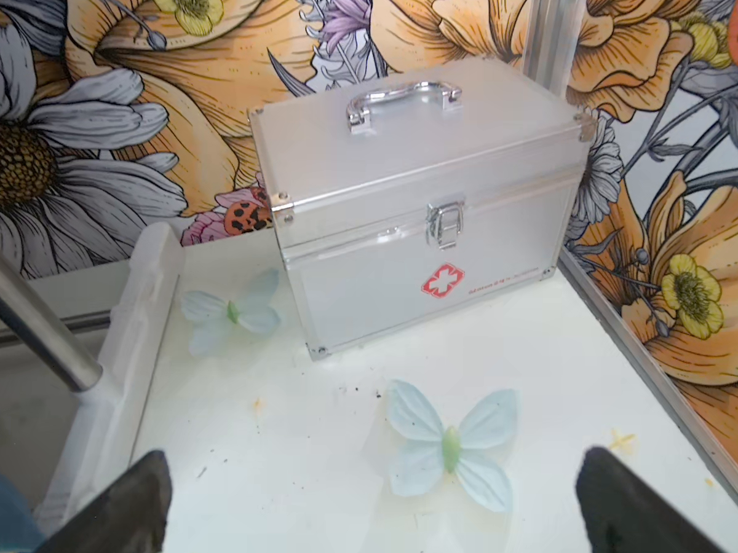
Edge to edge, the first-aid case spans 0.250 metres.
